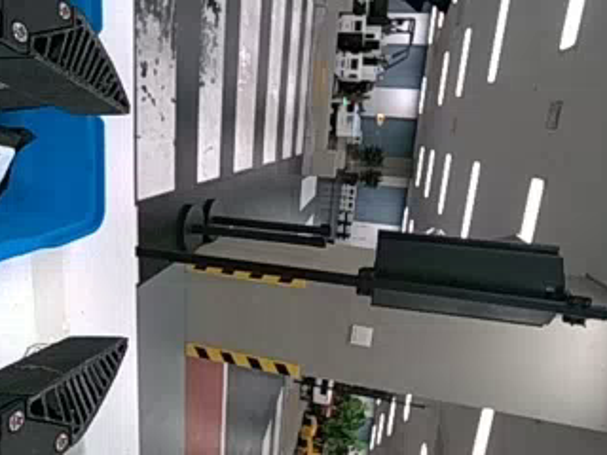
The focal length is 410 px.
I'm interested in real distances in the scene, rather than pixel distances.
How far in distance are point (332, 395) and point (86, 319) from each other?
32.092 feet

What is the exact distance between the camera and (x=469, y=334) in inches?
95.58

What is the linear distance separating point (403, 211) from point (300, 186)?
6.090 metres

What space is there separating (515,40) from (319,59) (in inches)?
115.04

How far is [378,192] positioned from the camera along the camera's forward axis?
12198 millimetres

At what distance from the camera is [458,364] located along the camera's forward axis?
2478 mm

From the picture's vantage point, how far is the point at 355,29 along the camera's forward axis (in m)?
8.733

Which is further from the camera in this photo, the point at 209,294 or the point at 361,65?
the point at 361,65

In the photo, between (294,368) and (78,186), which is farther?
(294,368)

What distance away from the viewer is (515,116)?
4971 millimetres

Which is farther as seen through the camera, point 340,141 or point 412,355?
point 340,141

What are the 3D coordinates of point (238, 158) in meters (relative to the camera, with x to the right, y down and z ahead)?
(-0.561, -0.589, 3.455)

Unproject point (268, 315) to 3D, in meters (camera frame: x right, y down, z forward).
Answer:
(-0.230, 0.566, 2.626)

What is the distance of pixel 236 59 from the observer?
307.9cm

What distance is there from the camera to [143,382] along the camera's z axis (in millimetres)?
2253

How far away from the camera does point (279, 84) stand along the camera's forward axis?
4.478 m

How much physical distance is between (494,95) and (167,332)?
5.461 metres
